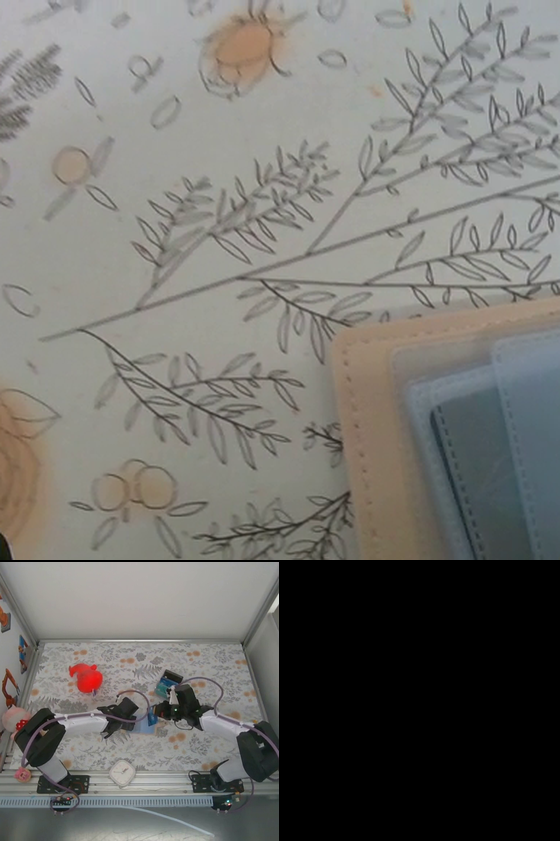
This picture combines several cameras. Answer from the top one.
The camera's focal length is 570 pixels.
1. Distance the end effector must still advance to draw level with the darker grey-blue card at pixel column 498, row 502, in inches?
0.7 inches
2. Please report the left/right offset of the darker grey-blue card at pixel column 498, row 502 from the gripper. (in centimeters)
4.1 centimeters right
